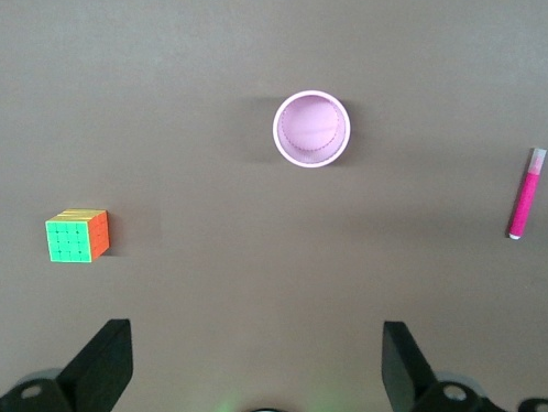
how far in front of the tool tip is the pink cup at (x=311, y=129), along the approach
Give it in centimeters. About 43.2 centimeters along the axis.
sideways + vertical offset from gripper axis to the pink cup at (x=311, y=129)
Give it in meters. Go 0.048 meters right and 0.103 meters up.
